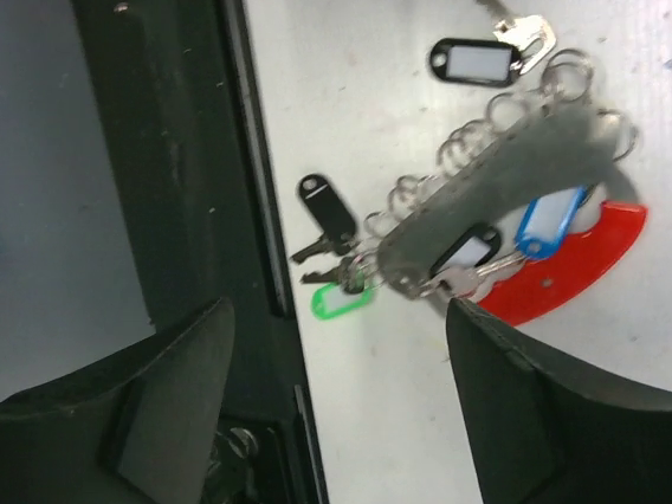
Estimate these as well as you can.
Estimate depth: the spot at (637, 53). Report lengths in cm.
~20.1 centimetres

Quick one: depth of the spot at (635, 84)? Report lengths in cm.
~20.5 centimetres

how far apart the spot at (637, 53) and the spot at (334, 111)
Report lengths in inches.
~6.1 inches

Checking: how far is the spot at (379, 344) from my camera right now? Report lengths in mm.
~308 millimetres

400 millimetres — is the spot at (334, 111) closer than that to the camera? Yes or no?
yes

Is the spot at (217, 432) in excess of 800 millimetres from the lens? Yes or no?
no

